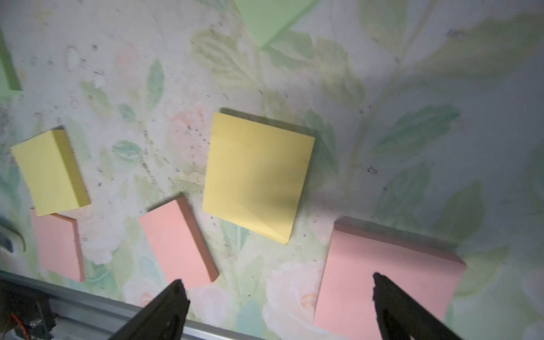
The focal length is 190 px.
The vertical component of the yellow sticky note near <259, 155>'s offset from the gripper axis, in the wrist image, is 1.5 inches up.
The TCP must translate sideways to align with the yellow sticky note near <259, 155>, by 0.5 inches to the left.
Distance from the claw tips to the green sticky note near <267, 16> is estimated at 6.1 inches.
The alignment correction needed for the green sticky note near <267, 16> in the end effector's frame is 0.3 inches to the left and 4.7 inches up.
